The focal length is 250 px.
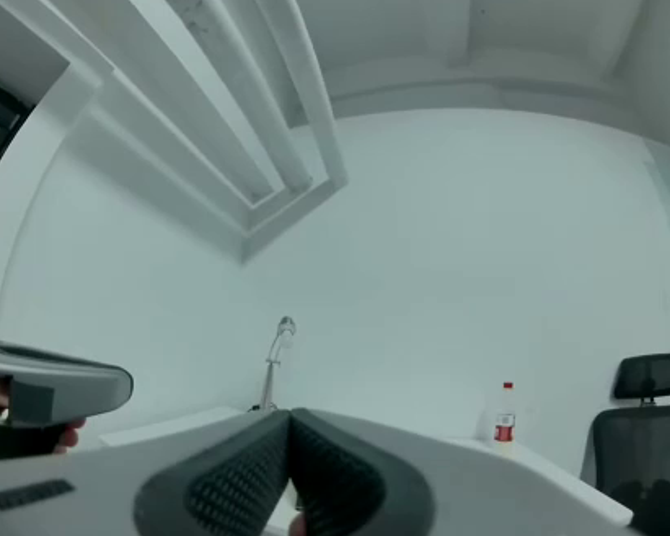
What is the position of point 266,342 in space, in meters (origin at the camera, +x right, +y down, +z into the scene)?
(-0.299, 0.336, 1.034)

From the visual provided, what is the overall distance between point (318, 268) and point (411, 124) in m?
0.96

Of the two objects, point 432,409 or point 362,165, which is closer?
point 432,409

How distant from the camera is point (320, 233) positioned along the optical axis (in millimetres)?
1170

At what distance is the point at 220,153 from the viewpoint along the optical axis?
1033mm

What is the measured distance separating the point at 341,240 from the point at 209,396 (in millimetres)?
915

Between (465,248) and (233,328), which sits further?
(233,328)

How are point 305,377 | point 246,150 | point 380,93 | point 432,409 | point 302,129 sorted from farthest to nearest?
point 380,93
point 302,129
point 246,150
point 305,377
point 432,409

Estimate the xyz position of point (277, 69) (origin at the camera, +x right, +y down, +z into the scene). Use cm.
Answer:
(-37.8, -158.8, 164.2)

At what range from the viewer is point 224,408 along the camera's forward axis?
3.030 feet

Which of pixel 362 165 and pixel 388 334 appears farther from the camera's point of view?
pixel 362 165

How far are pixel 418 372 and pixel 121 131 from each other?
1.32 metres

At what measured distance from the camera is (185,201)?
2.753 ft

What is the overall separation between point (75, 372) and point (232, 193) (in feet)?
4.08

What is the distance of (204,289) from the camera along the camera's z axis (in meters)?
0.92

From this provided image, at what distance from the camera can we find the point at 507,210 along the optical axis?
3.317 ft

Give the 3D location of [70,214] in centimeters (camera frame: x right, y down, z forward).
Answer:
(-65.7, -15.6, 40.3)

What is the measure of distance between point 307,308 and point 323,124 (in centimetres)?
76.4

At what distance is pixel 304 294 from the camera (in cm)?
107.9

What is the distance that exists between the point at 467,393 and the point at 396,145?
46.55 inches

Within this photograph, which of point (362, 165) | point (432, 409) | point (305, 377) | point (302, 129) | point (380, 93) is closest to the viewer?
point (432, 409)

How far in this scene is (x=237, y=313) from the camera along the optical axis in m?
1.12

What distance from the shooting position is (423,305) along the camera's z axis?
0.96 m
